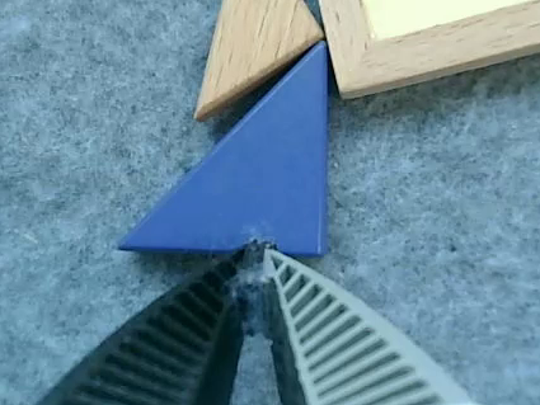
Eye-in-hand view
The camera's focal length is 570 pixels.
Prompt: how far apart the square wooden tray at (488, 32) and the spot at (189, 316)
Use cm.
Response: 8.1 centimeters

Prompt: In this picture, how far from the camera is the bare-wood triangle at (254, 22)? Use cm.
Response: 12.3 centimeters

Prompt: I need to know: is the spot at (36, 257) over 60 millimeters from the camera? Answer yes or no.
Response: yes

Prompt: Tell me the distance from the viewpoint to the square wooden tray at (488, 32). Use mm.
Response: 114 millimeters

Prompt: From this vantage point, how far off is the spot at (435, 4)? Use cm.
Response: 12.2 centimeters

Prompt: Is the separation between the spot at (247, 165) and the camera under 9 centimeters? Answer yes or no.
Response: no

